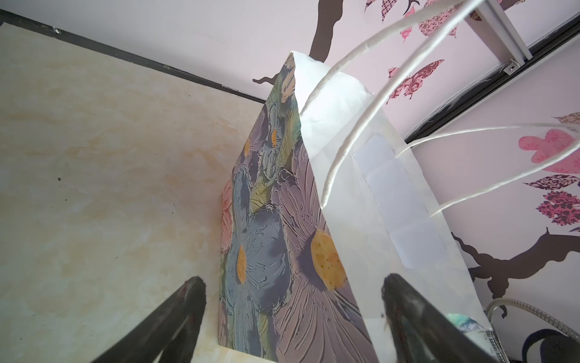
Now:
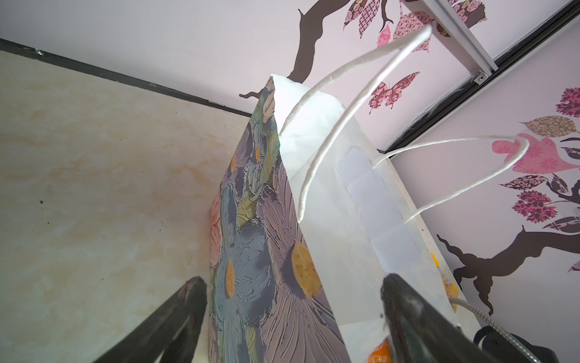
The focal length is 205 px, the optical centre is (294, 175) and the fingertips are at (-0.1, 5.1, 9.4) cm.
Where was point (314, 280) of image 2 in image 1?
[338, 271]
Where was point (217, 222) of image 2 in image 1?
[229, 207]
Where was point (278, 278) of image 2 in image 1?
[295, 266]
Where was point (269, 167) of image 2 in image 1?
[288, 150]
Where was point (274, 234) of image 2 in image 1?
[291, 221]
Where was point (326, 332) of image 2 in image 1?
[350, 329]
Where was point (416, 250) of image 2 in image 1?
[443, 245]
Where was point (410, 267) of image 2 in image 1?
[435, 264]
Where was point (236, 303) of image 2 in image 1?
[247, 289]
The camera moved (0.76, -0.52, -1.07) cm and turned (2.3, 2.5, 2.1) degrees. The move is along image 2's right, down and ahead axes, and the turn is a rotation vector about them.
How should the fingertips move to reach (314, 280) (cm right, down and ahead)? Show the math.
In image 1: (338, 271)
Lens distortion: small
Corrected for the turn = (338, 271) rotated by (-2.3, -2.5, -2.1) degrees = (333, 279)
Parallax in x = 333 - 314 = 19 px
Pixels from centre = 333 - 294 = 39 px
Depth = (focal length · move right - pixels from centre · move ahead) / parallax = (205 · 0.76 - 39 · (-1.07)) / 19 = (155.8 - (-41.73)) / 19 = 197.53 / 19 = 10.4 cm
Right of the camera ≈ 1.0 cm
Down from the camera ≈ 5.0 cm
From the fingertips = (right, down, depth) - fingertips = (1.0, 5.0, 10.4) - (-0.1, 5.1, 9.4) = (1.1, -0.1, 1.0) cm
If I closed now, would that point be between the fingertips? maybe
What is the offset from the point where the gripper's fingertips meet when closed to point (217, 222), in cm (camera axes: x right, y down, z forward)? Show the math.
In image 1: (229, 207)
Lens distortion: small
Corrected for the turn = (229, 207) rotated by (-2.3, -2.5, -2.1) degrees = (220, 219)
Parallax in x = 220 - 217 = 3 px, too small to triangulate
Depth by eye ≈ 32.1 cm
Right of the camera ≈ -12.0 cm
Down from the camera ≈ 6.9 cm
From the fingertips = (right, down, depth) - fingertips = (-12.0, 6.9, 32.1) - (-0.1, 5.1, 9.4) = (-11.9, 1.8, 22.7) cm
If I closed now, would that point be between the fingertips? no
